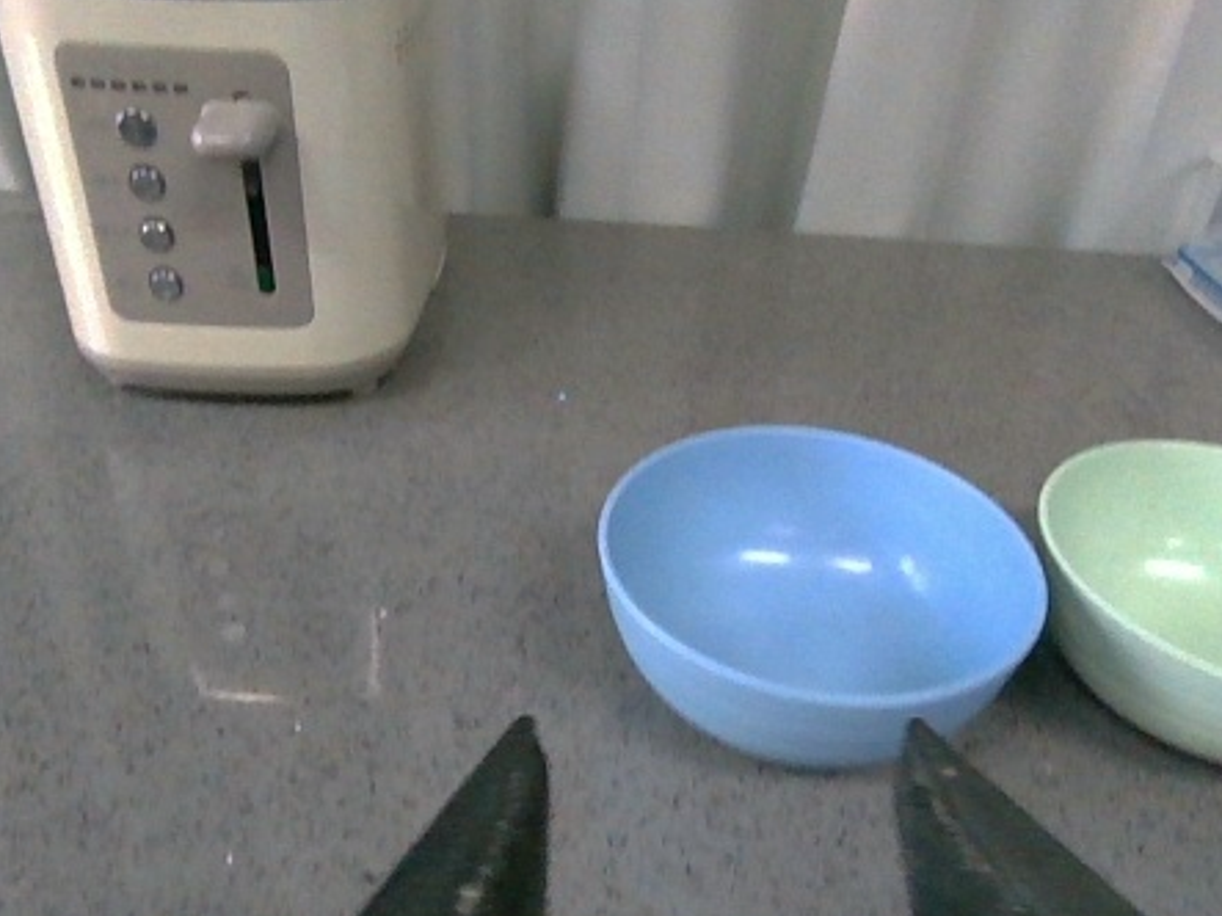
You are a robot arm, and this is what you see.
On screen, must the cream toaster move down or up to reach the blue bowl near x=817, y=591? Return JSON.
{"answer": "down"}
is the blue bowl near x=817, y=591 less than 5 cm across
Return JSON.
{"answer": false}
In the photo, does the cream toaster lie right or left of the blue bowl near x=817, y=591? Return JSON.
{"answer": "left"}
